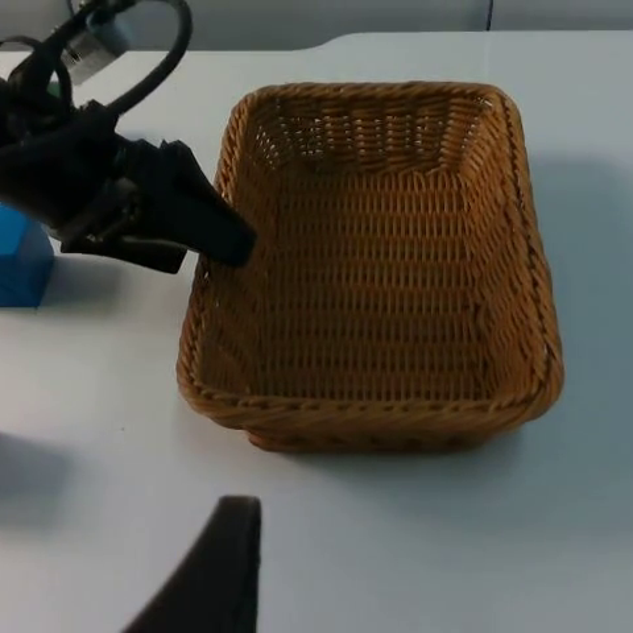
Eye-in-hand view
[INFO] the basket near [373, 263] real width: 196mm.
